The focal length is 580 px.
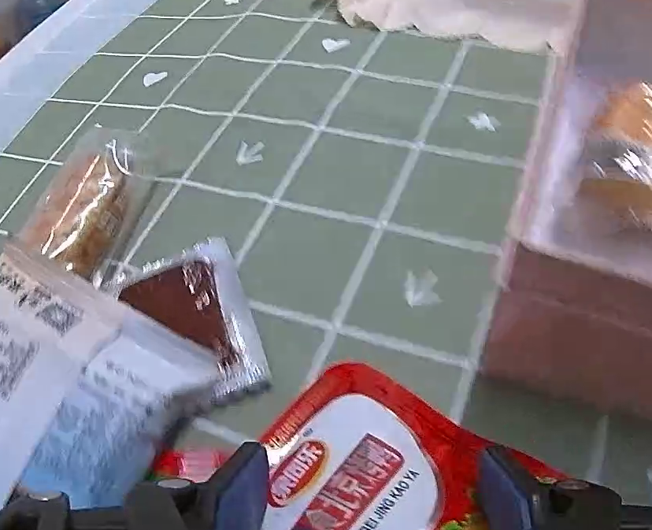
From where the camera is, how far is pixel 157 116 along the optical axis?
0.300 meters

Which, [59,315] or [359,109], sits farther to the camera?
[359,109]

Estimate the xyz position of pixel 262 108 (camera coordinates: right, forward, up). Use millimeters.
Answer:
(-32, 290, 79)

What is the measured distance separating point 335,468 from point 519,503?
5.2 cm

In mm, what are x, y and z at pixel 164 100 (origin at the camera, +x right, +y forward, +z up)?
(-90, 310, 92)

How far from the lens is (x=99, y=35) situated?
15.06 inches

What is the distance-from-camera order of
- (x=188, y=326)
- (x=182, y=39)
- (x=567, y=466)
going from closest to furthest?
(x=567, y=466), (x=188, y=326), (x=182, y=39)

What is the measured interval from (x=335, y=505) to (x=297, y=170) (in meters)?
0.164

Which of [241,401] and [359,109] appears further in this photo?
[359,109]

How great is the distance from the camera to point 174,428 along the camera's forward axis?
189mm

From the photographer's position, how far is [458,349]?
193 millimetres

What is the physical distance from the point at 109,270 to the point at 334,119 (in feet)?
0.410

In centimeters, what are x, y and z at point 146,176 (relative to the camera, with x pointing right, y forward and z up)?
(-8.5, 26.9, 4.3)

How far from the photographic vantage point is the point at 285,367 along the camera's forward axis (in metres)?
0.198

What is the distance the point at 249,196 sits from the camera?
251mm

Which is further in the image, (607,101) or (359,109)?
(359,109)

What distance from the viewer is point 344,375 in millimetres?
153

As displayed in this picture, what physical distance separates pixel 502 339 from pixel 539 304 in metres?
0.023

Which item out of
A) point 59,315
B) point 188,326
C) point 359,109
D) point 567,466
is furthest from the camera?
point 359,109

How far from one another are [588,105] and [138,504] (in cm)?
25.4

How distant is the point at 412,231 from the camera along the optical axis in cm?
22.7

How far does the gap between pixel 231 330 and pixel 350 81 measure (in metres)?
0.154

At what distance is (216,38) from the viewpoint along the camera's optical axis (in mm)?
346
